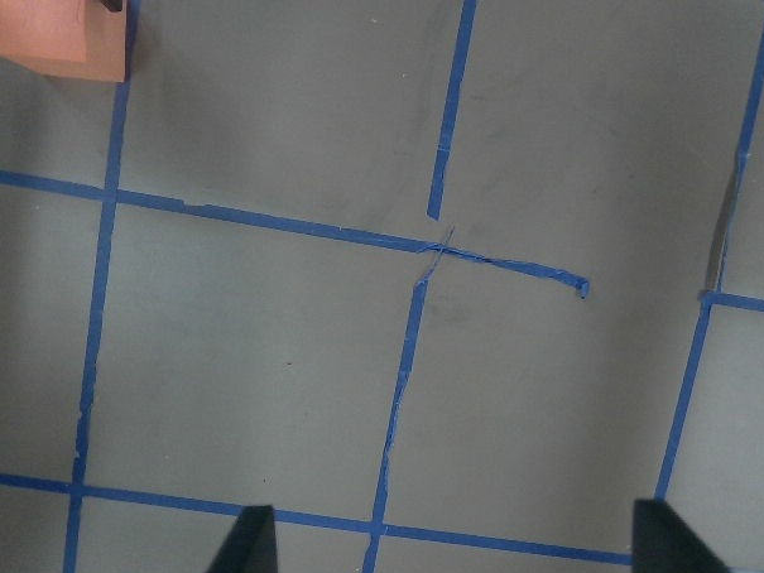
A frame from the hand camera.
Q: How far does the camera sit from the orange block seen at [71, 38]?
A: around 37.0 centimetres
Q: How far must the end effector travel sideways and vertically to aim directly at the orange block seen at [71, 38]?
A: left by 22.7 centimetres / up by 20.4 centimetres
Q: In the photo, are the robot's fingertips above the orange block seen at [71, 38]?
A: no
